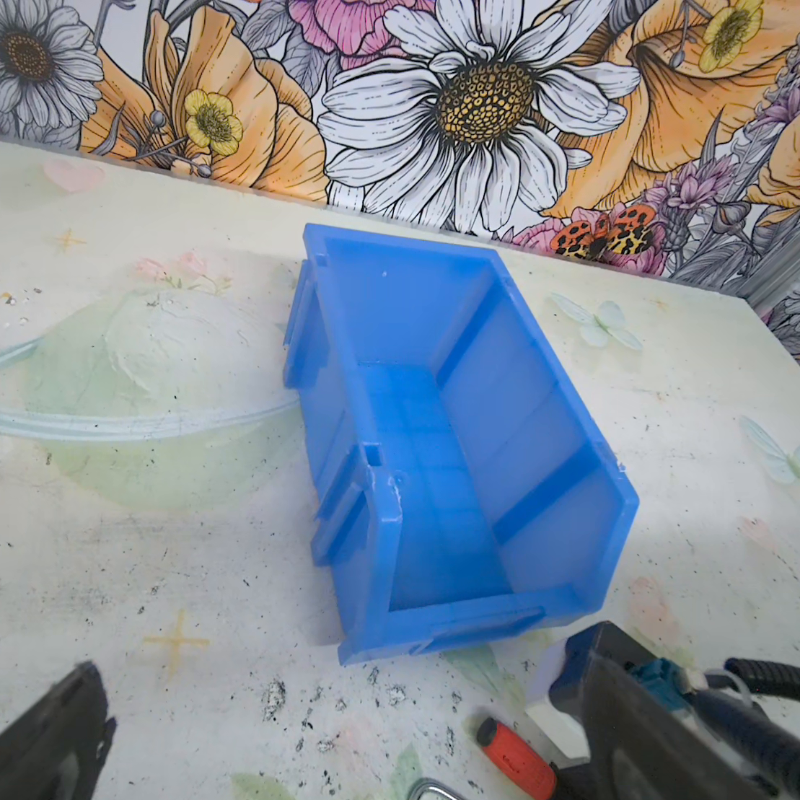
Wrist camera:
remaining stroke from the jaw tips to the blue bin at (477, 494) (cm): 25
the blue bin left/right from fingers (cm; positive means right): 10
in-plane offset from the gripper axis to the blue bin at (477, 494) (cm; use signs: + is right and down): (10, 13)
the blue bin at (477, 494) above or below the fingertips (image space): above
